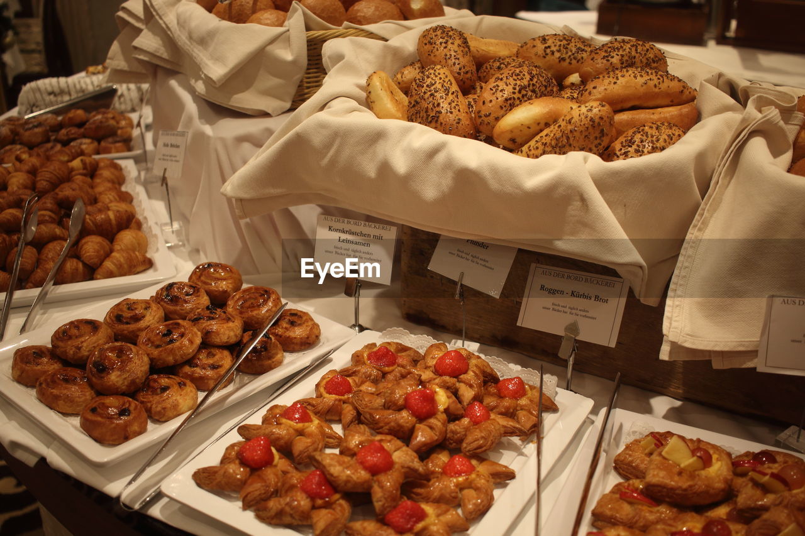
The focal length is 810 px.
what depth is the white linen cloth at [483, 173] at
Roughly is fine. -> roughly 649 millimetres
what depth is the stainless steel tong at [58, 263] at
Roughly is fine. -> roughly 845 millimetres
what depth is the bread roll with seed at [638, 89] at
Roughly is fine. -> roughly 694 millimetres
